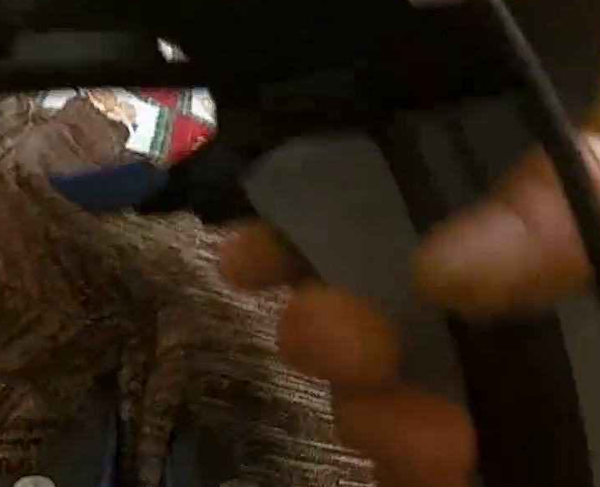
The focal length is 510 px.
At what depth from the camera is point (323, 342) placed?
0.078 metres

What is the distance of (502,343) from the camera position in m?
0.077

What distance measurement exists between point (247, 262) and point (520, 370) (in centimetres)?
5.1

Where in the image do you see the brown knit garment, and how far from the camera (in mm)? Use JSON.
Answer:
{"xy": [70, 297], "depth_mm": 121}

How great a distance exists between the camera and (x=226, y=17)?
7.2 cm

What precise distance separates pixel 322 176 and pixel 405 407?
0.133 feet

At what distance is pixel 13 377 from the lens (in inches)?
4.14

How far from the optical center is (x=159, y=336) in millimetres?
118

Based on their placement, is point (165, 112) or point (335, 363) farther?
point (165, 112)

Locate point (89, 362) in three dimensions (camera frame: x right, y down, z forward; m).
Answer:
(-0.049, 0.028, 0.112)

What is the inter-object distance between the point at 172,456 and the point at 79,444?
17 millimetres

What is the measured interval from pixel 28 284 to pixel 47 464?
0.196ft

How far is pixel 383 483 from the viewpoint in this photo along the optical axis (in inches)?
3.10

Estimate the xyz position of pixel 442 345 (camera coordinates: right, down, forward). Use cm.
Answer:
(2.4, 1.6, 8.0)

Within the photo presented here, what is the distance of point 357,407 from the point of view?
0.080m

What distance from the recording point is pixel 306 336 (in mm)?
79

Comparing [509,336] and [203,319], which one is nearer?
[509,336]

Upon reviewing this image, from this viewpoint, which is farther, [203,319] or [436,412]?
[203,319]
